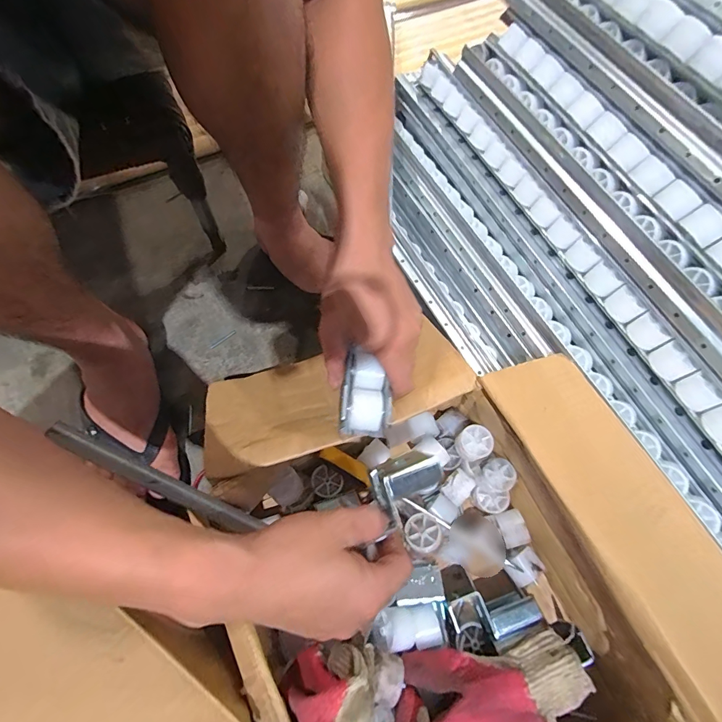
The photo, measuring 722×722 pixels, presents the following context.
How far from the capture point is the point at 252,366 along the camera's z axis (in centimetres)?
50.4

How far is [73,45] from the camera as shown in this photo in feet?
1.119

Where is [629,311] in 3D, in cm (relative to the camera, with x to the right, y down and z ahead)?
(28.4, -5.2, 40.9)

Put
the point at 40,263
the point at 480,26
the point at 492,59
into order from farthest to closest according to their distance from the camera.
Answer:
1. the point at 480,26
2. the point at 492,59
3. the point at 40,263

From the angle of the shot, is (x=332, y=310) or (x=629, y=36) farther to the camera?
(x=629, y=36)

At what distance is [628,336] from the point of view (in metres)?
0.414

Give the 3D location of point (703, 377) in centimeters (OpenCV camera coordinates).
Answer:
(32.6, 1.6, 36.8)

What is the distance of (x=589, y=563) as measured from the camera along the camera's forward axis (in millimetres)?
332

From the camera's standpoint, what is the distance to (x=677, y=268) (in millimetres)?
372

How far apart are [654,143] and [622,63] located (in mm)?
94

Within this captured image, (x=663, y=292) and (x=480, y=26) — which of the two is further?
(x=480, y=26)

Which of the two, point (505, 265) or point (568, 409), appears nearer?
point (568, 409)

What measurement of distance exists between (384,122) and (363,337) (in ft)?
0.583

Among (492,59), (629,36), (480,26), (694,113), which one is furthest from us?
(480,26)

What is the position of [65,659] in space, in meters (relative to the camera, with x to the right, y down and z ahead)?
(-0.198, 0.200, 0.260)

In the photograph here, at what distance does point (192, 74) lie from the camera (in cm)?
26.9

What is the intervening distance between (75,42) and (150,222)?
11.01 inches

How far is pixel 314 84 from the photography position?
0.320 metres

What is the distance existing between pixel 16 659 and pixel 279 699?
17.7cm

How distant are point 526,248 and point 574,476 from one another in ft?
0.920

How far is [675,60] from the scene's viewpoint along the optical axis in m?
0.368

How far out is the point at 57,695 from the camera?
252mm

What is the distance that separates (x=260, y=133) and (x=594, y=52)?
37.5 cm
